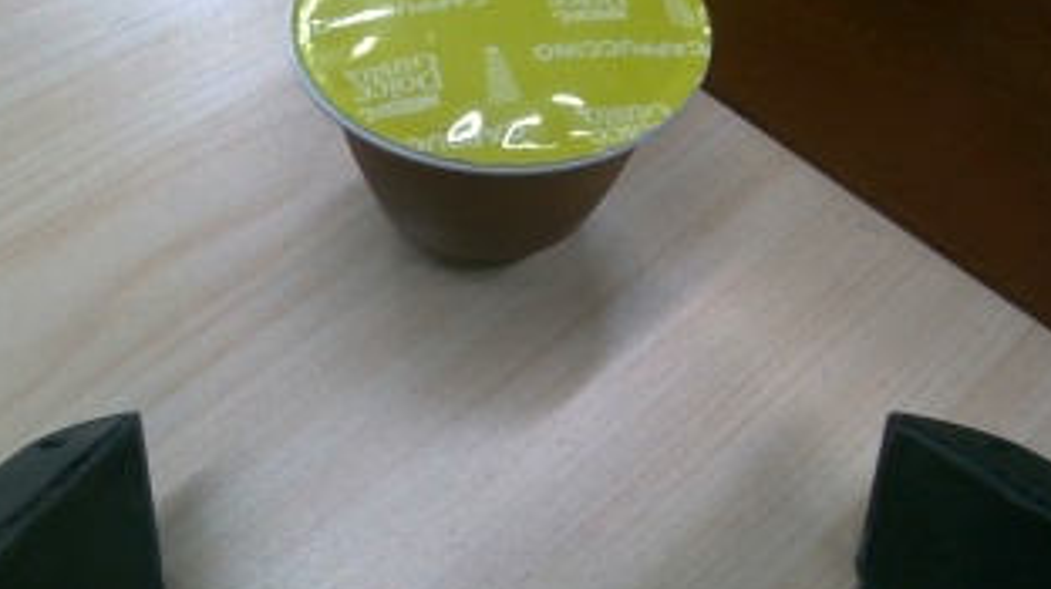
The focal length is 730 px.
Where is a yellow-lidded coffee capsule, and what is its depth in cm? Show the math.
Pixel: (493, 82)
Edges: (304, 80), (702, 80)
Apparent size = 702 - 304 = 398 px
True size: about 4.9 cm
Depth = focal length * true size / apparent size = 730 * 4.9 / 398 = 9.0 cm
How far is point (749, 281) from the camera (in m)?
0.122
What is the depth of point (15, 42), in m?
0.148
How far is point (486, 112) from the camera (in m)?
0.087
